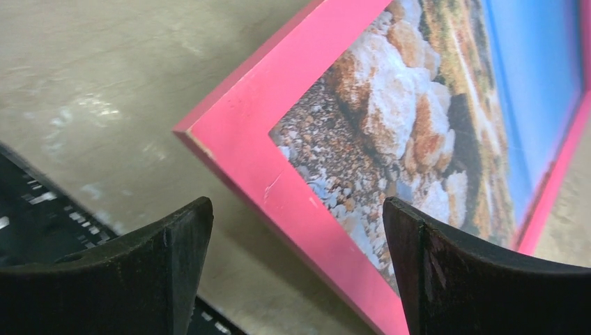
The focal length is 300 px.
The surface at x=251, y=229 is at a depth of 0.238m.
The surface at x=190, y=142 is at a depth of 0.092m.
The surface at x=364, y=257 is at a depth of 0.154m.
